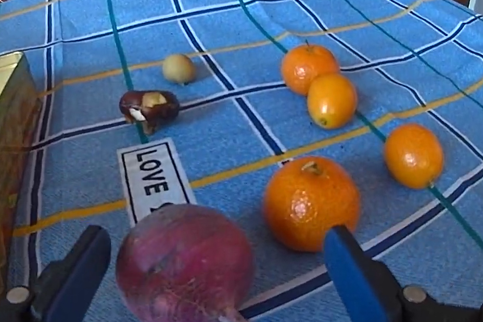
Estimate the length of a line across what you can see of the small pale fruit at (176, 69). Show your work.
True span ≈ 2.8 cm
Opposite edges: (162, 69), (195, 69)
Span in the image = 195 - 162 = 33 px
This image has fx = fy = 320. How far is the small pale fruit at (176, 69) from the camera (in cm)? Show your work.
Distance = focal length · true span / span in the image = 320 · 2.8 / 33 = 27.2 cm
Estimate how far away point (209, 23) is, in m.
0.35
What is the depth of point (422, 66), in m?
0.29
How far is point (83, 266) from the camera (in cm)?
8.3
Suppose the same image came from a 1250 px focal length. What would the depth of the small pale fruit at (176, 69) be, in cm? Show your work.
Distance = focal length · true span / span in the image = 1250 · 2.8 / 33 = 106.1 cm
